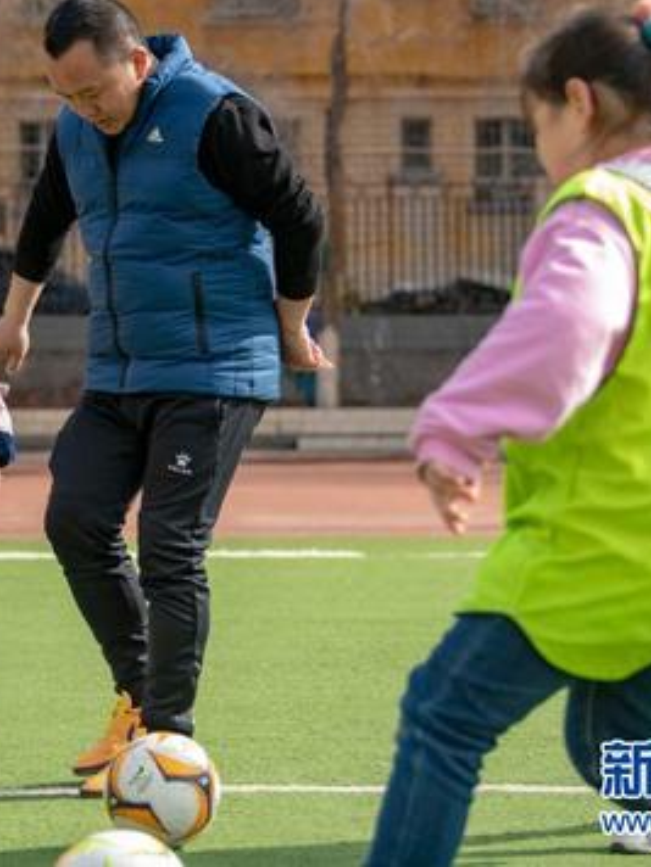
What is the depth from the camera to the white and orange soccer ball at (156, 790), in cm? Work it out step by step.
Edge pixels: (105, 790), (221, 790)
Physical size across the view ≈ 27.1 cm
Size in the image = 221 − 105 = 116 px
Focal length ≈ 2590 px
Depth = focal length × physical size ÷ size in the image = 2590 × 27.1 ÷ 116 = 605.1 cm
